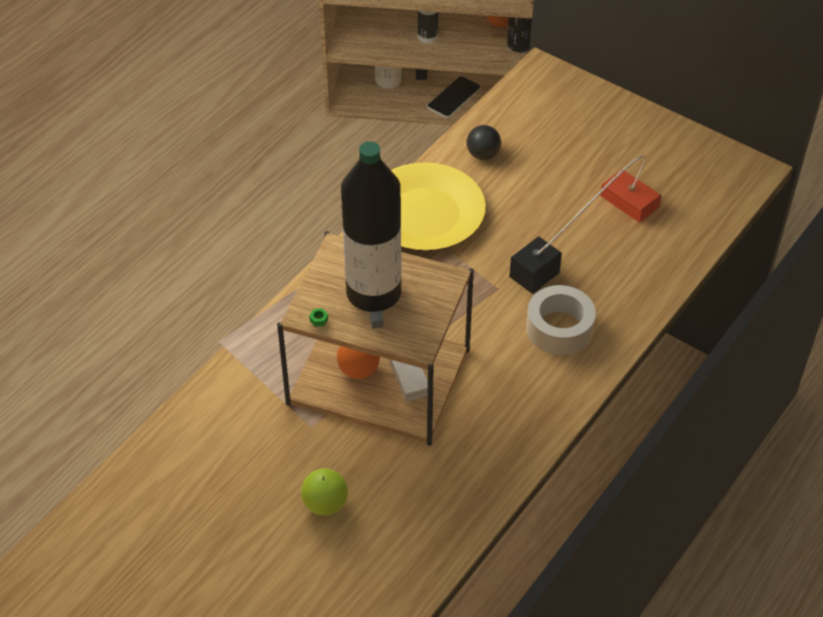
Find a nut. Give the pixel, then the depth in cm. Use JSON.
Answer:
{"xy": [316, 314], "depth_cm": 230.0}

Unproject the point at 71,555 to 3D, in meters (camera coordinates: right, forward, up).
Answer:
(-0.522, 2.271, -0.379)

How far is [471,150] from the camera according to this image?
279.1 cm

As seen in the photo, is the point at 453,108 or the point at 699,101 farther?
the point at 453,108

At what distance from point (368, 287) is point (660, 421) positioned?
0.501 meters

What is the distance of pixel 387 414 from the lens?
2.426 meters

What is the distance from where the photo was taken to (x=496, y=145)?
9.130 ft

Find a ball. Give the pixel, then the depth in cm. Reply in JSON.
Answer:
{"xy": [483, 142], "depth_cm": 277.3}

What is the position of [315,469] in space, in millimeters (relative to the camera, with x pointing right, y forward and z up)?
(-153, 2373, -258)

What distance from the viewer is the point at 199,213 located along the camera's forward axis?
11.823ft

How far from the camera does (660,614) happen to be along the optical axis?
291.2cm

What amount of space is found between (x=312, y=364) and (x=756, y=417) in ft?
3.224

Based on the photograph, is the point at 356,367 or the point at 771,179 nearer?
the point at 356,367

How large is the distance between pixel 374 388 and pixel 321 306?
0.211m

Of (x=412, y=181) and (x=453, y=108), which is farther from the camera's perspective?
(x=453, y=108)

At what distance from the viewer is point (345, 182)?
215.0 centimetres

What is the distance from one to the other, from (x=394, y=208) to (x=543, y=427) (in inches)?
19.51

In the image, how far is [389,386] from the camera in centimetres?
246.1

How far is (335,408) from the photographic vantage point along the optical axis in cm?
243.3
